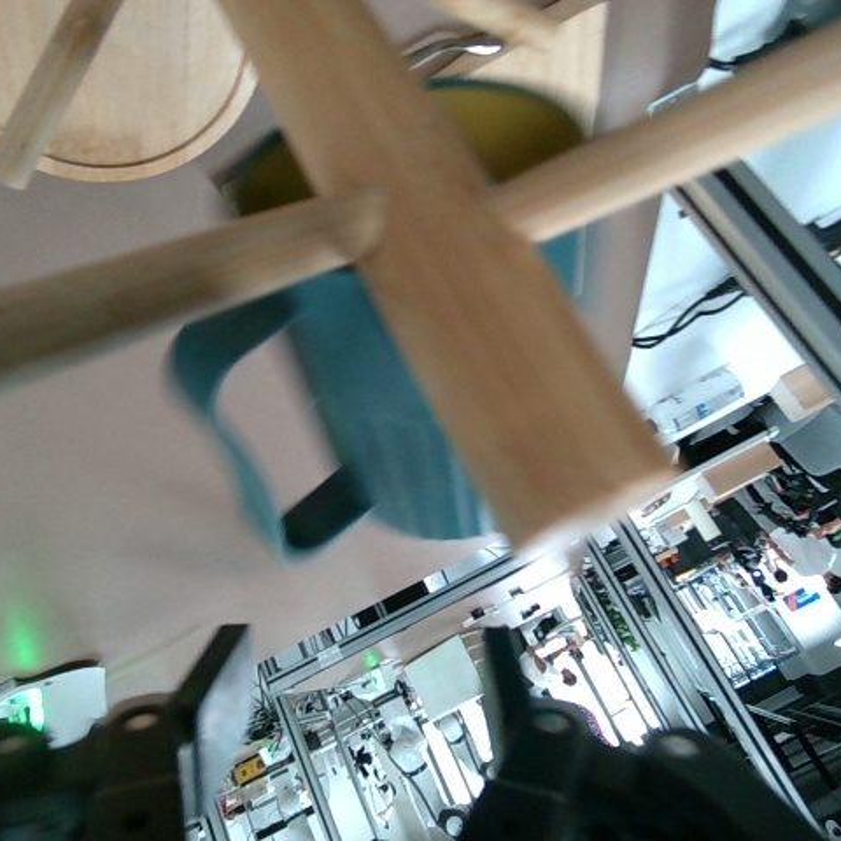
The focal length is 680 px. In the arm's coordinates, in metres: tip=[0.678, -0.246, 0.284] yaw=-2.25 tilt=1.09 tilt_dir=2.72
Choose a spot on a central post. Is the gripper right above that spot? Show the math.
Central post: pixel (437, 298)
Spot straight below the gripper: (72, 17)
Offset right in the picture: about 0.030 m
Offset up in the picture: about 0.104 m (measured parallel to the ground, though from here the point appears below the landing spot)
Picture right, in the arm's axes = (cos(yaw), sin(yaw)) = (cos(-2.25), sin(-2.25)) = (-0.628, -0.778)
Picture up, in the arm's axes = (-sin(yaw), cos(yaw)) = (0.778, -0.628)
Move = offset right * picture right + offset up * picture up = 0.030 * (-0.628, -0.778) + 0.104 * (0.778, -0.628) = (0.062, -0.089) m
New position = tip + move = (0.678, -0.246) + (0.062, -0.089) = (0.740, -0.335) m
Distance to move = sqrt(0.062^2 + (-0.089)^2) = 0.108 m
Lined up (within 0.02 m)? 0.108 >= 0.02, so no
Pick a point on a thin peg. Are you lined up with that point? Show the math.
Thin peg: pixel (84, 342)
Spot straight below the gripper: (72, 17)
Offset right in the picture: about -0.010 m
Offset up in the picture: about 0.116 m (measured parallel to the ground, though from here the point appears below the landing spot)
Picture right, in the arm's axes = (cos(yaw), sin(yaw)) = (cos(-2.25), sin(-2.25)) = (-0.628, -0.778)
Picture up, in the arm's axes = (-sin(yaw), cos(yaw)) = (0.778, -0.628)
Move = offset right * picture right + offset up * picture up = -0.010 * (-0.628, -0.778) + 0.116 * (0.778, -0.628) = (0.097, -0.065) m
New position = tip + move = (0.678, -0.246) + (0.097, -0.065) = (0.775, -0.311) m
Distance to move = sqrt(0.097^2 + (-0.065)^2) = 0.117 m
Lined up (within 0.02 m)? 0.117 >= 0.02, so no
